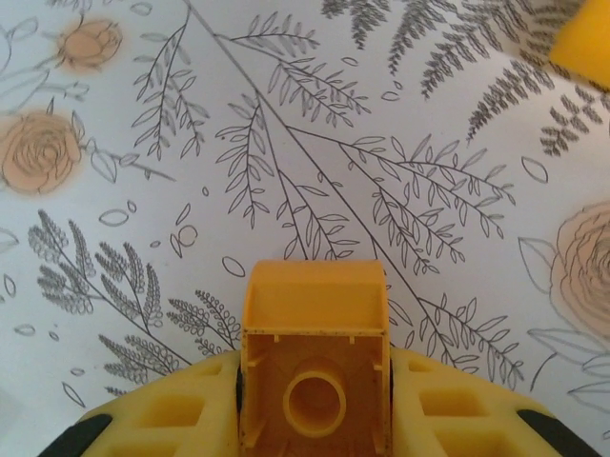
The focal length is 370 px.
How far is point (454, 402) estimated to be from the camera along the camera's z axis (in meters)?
0.07

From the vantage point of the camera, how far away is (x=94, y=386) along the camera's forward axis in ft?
0.34

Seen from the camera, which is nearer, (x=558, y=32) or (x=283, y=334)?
(x=283, y=334)

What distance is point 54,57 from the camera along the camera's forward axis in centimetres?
12.1

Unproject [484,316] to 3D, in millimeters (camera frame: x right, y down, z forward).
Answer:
(48, 24, 99)

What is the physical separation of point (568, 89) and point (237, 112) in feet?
0.32

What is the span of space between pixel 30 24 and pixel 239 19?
71 mm

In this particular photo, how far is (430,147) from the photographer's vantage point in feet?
0.35

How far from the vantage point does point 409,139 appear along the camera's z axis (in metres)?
0.11

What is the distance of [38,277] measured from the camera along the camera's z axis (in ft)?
0.36

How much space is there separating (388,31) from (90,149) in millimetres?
100

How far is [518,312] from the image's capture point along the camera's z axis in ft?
0.33

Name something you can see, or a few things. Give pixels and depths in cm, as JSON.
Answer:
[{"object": "yellow brick", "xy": [315, 333], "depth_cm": 7.7}]

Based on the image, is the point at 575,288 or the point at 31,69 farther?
the point at 31,69

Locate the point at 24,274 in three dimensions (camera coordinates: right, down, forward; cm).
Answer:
(-8.4, 1.4, 10.9)

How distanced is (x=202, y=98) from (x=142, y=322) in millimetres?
69

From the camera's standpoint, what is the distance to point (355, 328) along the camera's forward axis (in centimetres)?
7.7
